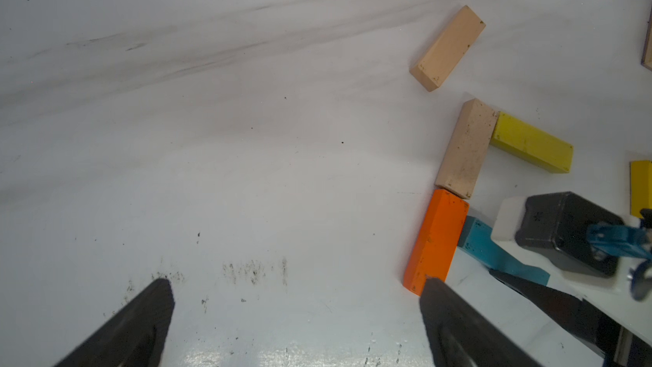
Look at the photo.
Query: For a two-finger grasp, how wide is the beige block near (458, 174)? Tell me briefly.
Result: It measures about 0.034 meters.
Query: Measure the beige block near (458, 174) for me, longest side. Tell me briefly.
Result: Maybe 0.088 meters.
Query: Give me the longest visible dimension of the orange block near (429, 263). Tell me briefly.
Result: Around 0.087 meters, longest side.
